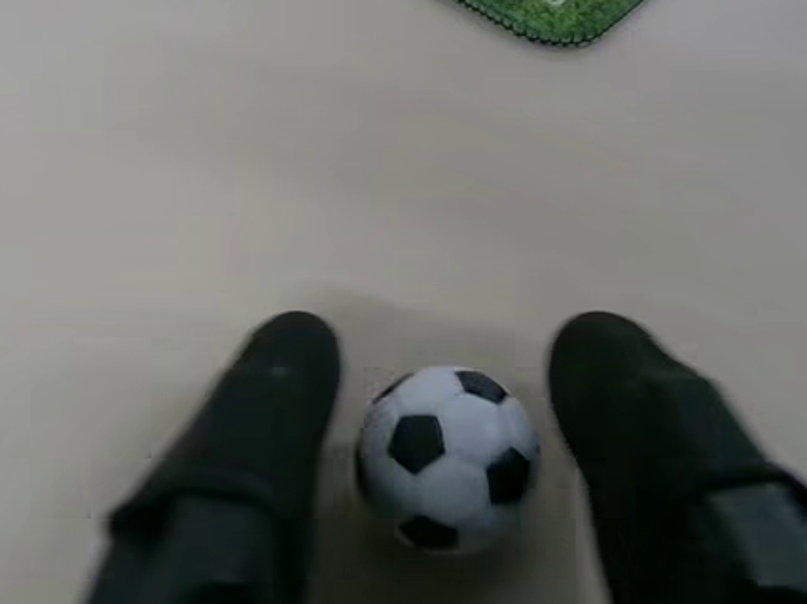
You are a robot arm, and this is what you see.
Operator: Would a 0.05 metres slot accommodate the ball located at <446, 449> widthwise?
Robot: Yes
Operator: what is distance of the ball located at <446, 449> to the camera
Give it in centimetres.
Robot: The camera is separated from the ball located at <446, 449> by 8.9 centimetres.
